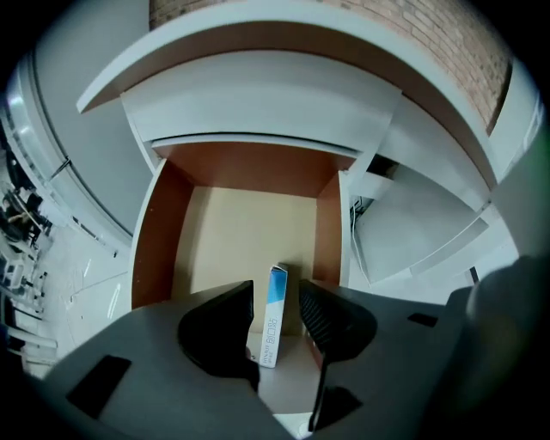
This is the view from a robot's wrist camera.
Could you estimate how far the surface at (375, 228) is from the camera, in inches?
I'd estimate 17.7 inches.
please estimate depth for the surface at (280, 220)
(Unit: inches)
Close to 9.1 inches.
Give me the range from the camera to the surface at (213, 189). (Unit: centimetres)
About 24.1 centimetres from the camera.
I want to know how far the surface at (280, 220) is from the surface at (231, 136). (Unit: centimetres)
Best guess: 15.4 centimetres.
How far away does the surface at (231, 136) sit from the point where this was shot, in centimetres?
Estimated at 12.3 centimetres.
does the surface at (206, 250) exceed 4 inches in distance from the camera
Yes.
